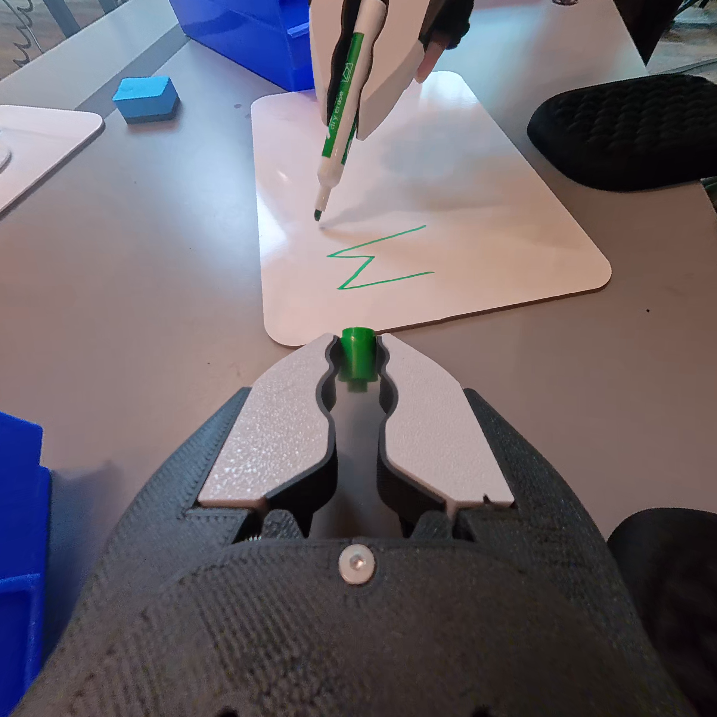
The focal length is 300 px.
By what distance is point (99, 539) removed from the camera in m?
0.14

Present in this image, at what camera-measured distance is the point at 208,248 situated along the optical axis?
0.23 metres

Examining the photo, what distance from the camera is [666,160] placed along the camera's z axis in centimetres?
22.7

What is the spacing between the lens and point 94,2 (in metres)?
2.67

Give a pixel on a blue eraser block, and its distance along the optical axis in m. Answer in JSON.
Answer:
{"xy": [146, 99], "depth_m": 0.301}

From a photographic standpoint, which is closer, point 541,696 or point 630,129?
point 541,696

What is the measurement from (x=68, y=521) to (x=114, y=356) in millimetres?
90

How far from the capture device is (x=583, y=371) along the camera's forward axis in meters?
0.17

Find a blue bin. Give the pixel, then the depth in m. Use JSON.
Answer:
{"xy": [248, 35], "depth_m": 0.322}

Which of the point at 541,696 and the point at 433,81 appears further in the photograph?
the point at 433,81

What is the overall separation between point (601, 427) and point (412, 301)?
0.400 feet

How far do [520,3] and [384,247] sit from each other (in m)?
0.53

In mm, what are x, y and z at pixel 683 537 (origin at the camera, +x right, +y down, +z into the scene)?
(128, 70, 118)

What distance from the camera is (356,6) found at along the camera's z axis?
0.18 meters

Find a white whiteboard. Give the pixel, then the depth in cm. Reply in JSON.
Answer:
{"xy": [446, 182], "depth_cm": 24.9}

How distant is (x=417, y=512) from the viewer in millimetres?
70

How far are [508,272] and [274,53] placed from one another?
1.105 feet

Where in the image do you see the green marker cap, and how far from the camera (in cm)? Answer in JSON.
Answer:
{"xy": [357, 359], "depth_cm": 12.9}

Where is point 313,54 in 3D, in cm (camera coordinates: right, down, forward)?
(-2.8, -18.8, 18.6)

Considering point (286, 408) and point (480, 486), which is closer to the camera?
point (480, 486)

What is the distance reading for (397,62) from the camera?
172 mm
